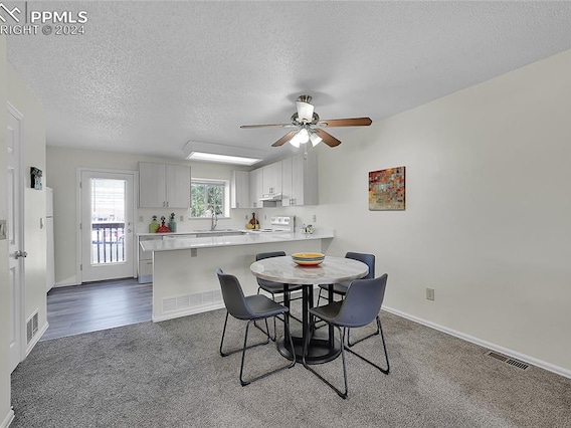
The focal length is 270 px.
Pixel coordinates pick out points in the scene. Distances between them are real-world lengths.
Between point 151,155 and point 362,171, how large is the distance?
13.3 ft

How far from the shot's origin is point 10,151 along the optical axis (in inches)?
86.7

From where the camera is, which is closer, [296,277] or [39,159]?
[296,277]

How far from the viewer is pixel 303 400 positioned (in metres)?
1.81

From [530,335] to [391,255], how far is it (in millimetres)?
1434

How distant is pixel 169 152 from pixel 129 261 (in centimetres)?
225

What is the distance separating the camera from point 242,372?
2109 mm

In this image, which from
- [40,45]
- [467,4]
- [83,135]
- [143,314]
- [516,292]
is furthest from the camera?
[83,135]

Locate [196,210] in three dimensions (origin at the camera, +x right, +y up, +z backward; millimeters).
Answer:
(-1993, 79, -6101)

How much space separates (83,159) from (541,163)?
6278 mm

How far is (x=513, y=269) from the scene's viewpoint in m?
2.38

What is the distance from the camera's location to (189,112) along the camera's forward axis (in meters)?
3.16

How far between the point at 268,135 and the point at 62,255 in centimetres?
412

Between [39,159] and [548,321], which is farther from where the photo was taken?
[39,159]

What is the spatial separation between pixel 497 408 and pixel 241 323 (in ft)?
7.45

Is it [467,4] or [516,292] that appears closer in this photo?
[467,4]

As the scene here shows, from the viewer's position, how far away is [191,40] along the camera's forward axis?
1.86 metres

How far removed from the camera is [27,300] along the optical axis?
2.43m

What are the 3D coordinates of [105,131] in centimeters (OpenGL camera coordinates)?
(-255, 117, -384)

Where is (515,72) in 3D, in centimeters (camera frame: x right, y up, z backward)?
(194, 120, -234)

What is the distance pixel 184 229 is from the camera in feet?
19.2

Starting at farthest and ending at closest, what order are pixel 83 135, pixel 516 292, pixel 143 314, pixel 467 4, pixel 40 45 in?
pixel 83 135 → pixel 143 314 → pixel 516 292 → pixel 40 45 → pixel 467 4

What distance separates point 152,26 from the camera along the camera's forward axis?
1.72m
